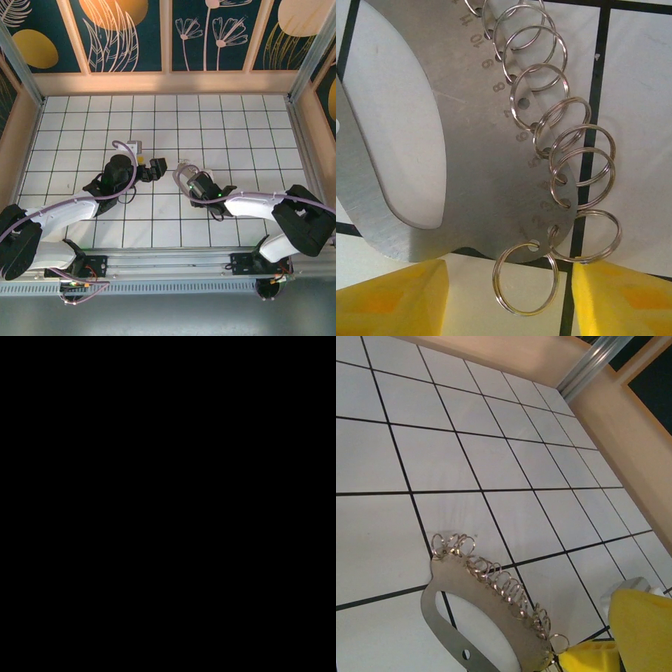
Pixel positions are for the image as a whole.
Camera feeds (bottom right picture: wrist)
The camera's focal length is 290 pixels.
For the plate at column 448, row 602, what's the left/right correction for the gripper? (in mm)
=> Left 14 mm.
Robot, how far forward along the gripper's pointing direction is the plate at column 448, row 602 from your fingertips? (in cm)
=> Approx. 12.6 cm.
